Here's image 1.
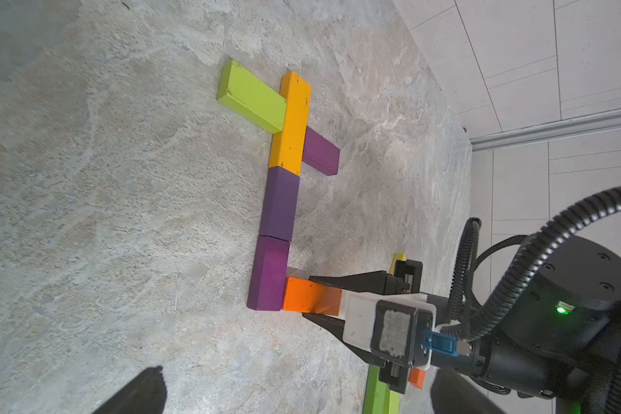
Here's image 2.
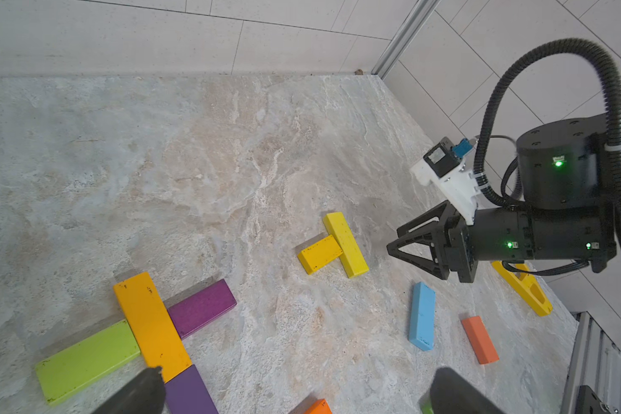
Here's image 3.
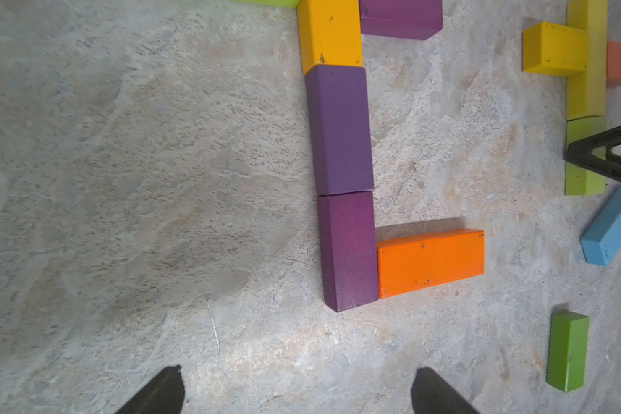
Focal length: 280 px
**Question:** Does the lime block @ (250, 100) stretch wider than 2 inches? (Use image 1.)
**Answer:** No.

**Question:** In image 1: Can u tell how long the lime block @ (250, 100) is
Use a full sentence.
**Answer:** Measured along its longest side, the lime block @ (250, 100) is about 2.5 inches.

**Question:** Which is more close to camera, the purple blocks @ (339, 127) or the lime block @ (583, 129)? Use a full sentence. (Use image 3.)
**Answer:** In the comparison between the purple blocks @ (339, 127) and the lime block @ (583, 129), the closer to the camera is the purple blocks.

